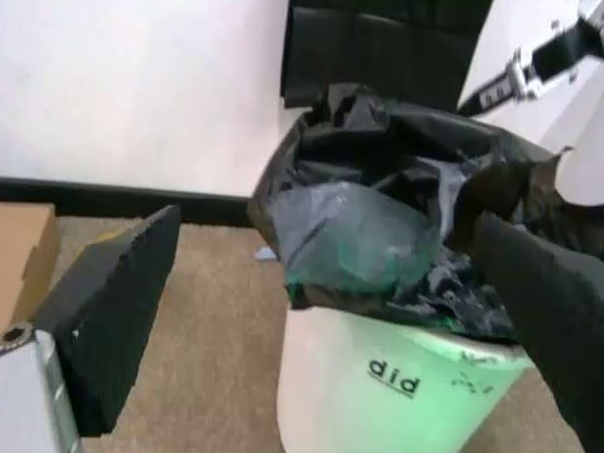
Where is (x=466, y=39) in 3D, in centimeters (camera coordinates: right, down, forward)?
(26.2, -22.3, 58.1)

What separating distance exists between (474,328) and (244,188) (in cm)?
47.6

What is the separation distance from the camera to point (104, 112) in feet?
1.821

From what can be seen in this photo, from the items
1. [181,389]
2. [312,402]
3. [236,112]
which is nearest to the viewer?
[312,402]

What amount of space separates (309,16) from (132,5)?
0.820 feet

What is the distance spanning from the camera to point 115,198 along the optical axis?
61.9 cm

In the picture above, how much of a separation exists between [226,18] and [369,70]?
0.230 metres

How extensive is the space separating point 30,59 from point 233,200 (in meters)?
0.341

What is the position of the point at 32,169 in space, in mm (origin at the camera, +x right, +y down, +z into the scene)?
(-433, -69, 571)

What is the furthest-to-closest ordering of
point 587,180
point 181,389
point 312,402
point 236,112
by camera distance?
point 587,180
point 236,112
point 181,389
point 312,402

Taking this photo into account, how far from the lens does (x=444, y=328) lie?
0.268 metres

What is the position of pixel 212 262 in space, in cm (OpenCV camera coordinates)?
(-15.4, 4.6, 62.9)

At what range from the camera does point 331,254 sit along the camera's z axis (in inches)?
9.07

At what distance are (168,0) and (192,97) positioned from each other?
0.110 m

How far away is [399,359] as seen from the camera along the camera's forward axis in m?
0.297

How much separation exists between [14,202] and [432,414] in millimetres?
660

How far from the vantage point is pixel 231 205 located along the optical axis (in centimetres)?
67.3

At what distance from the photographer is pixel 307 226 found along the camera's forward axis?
232mm

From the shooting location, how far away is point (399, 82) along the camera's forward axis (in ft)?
1.975

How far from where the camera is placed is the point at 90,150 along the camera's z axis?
0.576m

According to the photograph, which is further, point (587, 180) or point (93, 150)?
point (587, 180)

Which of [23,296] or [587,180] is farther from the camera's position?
[587,180]
